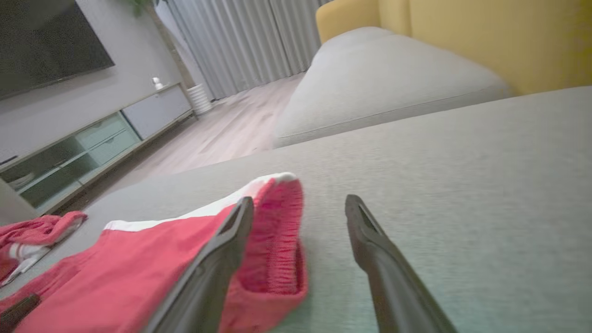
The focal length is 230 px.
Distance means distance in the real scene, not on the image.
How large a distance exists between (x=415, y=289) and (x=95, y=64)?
3056mm

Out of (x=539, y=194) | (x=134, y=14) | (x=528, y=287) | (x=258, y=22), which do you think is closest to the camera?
(x=528, y=287)

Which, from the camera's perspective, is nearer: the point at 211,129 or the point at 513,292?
the point at 513,292

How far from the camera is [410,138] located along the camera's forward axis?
28.0cm

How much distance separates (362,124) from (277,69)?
3440mm

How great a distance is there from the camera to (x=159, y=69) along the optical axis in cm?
291.9

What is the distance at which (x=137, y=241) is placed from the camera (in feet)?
0.791

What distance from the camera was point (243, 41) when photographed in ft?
10.997

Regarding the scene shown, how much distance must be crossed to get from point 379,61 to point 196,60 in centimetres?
379.2

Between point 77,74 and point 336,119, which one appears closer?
point 336,119

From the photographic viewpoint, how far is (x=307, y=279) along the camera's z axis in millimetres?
166

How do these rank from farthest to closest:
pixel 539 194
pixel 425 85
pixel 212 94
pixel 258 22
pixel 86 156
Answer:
pixel 212 94 > pixel 258 22 > pixel 86 156 > pixel 425 85 > pixel 539 194

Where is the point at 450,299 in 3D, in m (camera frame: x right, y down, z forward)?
(0.090, 0.066, 0.130)

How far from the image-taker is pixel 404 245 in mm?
165

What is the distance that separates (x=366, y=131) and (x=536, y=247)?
0.828 feet

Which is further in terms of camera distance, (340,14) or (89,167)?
(340,14)

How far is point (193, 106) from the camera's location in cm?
302.8

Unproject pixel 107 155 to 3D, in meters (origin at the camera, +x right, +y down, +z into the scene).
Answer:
(-1.575, -0.251, 1.858)

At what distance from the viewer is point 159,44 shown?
2.965 m

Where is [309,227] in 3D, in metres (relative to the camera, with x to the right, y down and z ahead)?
(0.012, 0.038, 0.206)

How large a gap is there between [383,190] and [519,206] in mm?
97

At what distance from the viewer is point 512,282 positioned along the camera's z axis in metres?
0.126

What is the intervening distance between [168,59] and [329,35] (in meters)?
2.221
